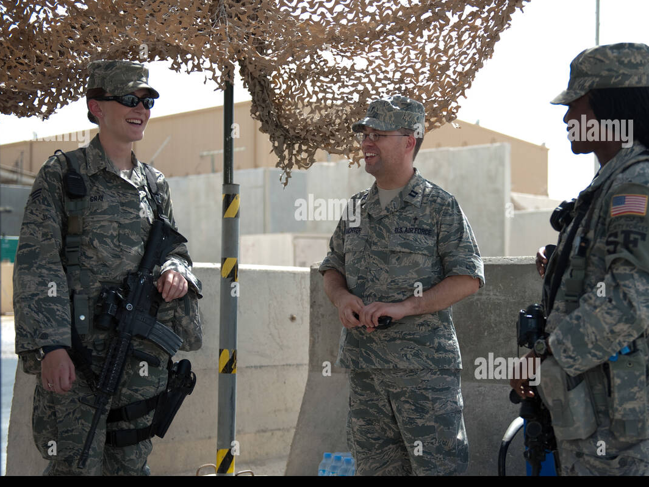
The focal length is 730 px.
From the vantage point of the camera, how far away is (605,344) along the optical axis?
2149 mm

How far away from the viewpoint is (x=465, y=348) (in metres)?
4.55

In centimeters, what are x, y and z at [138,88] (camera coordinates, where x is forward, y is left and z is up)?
(316, 80, 67)

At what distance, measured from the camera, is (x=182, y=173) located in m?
31.4

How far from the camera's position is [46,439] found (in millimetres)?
2941

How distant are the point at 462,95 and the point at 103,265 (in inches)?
81.3

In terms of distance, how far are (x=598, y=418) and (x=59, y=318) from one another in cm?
198

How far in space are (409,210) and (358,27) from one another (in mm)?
1033

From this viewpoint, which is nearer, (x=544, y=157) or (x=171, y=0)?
(x=171, y=0)

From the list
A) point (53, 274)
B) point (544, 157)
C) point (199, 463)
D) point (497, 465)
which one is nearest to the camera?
point (53, 274)

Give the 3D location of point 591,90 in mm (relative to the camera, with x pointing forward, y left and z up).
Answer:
(2369, -867, 497)

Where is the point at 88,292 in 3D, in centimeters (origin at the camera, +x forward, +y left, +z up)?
(302, 97, -20)

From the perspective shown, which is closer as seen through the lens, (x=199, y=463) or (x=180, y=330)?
(x=180, y=330)

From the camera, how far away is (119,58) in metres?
3.79

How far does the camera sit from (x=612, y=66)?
2.33 metres

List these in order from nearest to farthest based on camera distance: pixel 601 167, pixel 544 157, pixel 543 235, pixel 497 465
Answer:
pixel 601 167 → pixel 497 465 → pixel 543 235 → pixel 544 157

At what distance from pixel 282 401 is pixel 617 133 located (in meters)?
4.16

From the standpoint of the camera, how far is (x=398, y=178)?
11.0ft

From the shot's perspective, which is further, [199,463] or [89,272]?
[199,463]

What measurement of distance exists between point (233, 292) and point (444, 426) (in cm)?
151

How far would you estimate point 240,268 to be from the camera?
572cm

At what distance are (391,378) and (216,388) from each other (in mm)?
2556

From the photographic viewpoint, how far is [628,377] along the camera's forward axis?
86.1 inches
